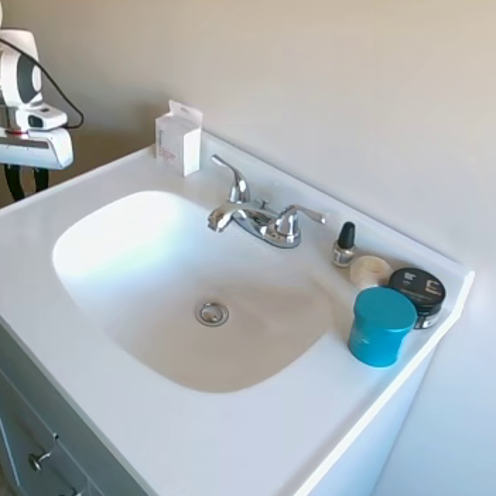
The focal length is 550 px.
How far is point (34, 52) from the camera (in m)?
1.01
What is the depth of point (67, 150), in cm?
103.9
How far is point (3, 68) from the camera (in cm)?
89.8
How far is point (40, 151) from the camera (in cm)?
104.0
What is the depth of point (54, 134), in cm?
101.2
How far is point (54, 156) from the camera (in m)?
1.03
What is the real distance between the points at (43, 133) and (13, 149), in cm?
8.9
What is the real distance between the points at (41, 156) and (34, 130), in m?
0.05
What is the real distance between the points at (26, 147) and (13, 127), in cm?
4.9
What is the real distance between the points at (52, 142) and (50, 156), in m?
0.03
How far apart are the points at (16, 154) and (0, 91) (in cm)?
18.5
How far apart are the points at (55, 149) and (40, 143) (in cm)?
4.0
